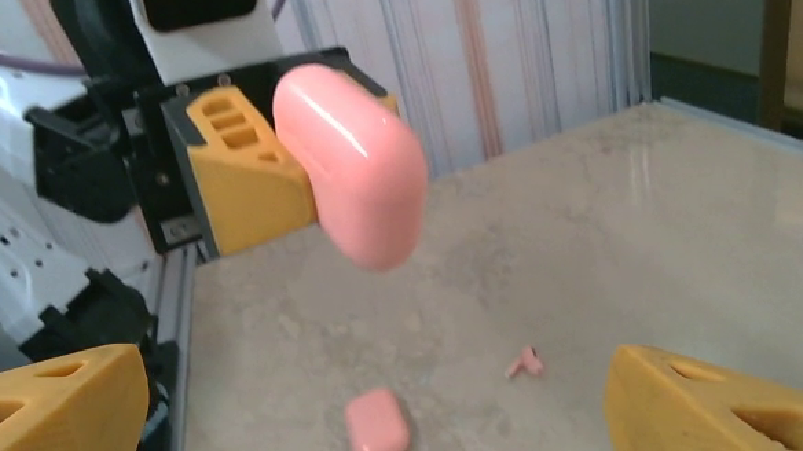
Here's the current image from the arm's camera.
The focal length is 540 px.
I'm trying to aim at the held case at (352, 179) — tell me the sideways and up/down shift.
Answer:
Left by 0.2 in, then up by 0.6 in.
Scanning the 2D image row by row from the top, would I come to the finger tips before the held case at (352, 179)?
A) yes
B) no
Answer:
B
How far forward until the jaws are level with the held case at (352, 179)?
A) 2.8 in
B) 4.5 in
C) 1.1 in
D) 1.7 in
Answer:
D
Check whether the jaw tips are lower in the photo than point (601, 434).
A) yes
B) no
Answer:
B
